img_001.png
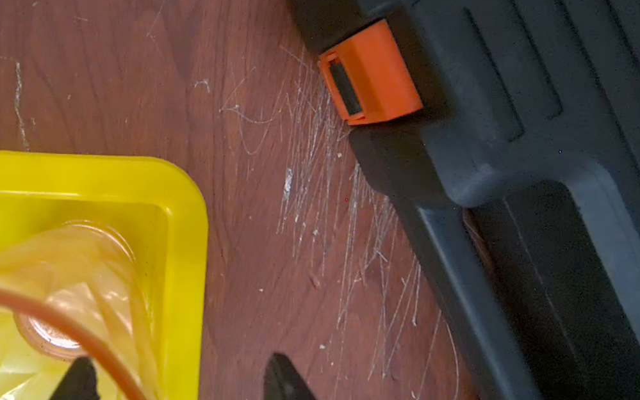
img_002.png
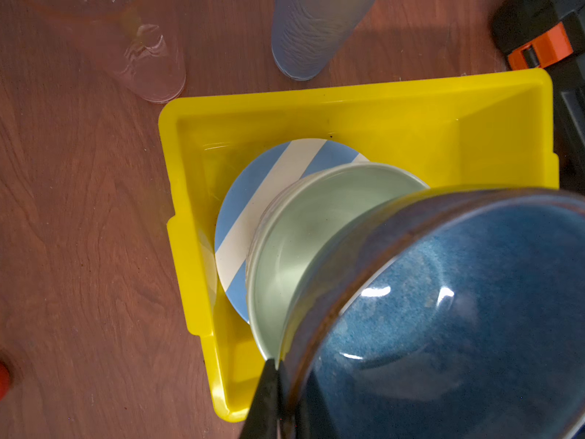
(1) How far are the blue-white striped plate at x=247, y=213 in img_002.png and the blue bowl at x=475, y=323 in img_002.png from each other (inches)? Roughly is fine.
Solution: Straight line: 8 in.
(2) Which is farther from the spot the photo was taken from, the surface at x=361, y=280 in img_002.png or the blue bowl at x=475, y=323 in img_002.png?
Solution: The farther one is the blue bowl at x=475, y=323 in img_002.png.
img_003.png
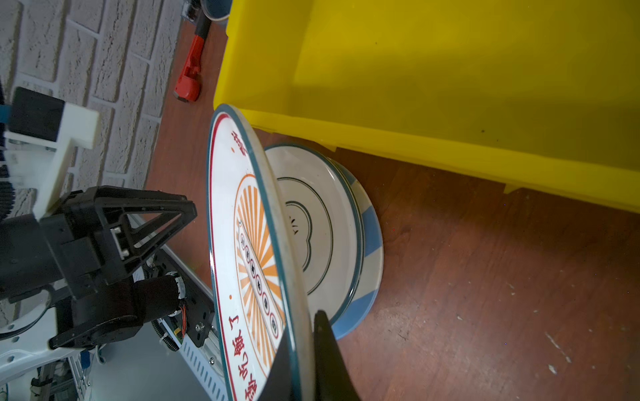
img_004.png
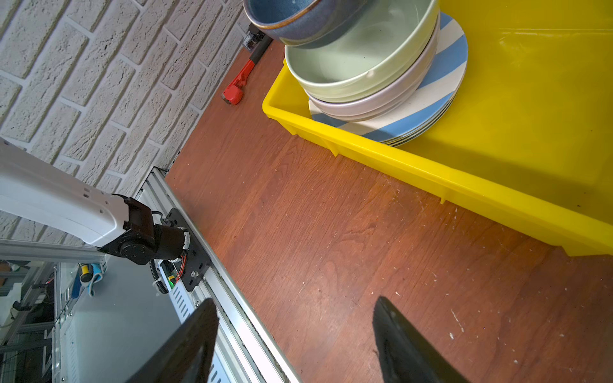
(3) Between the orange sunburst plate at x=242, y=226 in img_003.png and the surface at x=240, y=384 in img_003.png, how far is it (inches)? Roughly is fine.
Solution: Roughly 4 in in a straight line.
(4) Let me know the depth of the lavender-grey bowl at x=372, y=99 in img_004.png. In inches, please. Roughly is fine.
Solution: 9 in.
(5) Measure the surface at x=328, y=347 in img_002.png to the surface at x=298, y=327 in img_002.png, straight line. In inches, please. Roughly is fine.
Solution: Around 3 in, point to point.
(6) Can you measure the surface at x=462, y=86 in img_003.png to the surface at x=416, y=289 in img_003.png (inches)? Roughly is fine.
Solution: 7 in
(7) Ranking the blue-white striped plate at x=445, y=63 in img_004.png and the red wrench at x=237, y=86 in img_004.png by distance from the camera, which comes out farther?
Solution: The farther one is the red wrench.
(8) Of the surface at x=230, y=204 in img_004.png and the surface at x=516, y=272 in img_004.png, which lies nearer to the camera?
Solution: The surface at x=516, y=272 in img_004.png, by the look of it.
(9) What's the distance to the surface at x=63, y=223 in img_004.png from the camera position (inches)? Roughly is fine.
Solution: Maybe 12 in.
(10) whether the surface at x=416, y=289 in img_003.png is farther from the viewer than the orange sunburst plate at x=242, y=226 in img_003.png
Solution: yes
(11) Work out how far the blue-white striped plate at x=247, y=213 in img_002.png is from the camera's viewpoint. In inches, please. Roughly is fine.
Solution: Roughly 10 in.
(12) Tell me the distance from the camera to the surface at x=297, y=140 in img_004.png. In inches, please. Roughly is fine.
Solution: The camera is 16 in from the surface at x=297, y=140 in img_004.png.
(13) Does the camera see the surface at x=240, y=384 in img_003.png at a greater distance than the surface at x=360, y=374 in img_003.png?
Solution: no
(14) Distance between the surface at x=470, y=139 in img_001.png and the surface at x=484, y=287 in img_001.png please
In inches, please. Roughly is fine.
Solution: Around 3 in.
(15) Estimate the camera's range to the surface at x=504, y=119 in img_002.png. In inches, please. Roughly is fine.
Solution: Maybe 11 in.
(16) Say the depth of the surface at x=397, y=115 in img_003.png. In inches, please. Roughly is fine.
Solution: Roughly 9 in.
